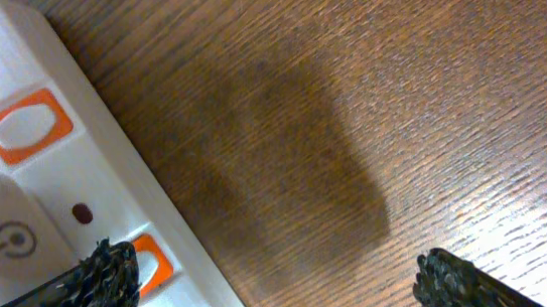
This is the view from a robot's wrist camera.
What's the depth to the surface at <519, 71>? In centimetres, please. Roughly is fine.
about 10 cm

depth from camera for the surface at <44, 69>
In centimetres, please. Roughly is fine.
about 10 cm

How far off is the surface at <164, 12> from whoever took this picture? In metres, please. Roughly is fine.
about 0.11 m

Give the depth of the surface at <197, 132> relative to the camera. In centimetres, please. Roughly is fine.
about 12 cm

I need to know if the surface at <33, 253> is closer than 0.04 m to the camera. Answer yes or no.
no

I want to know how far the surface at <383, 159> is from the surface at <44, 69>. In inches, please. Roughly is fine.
about 4 in

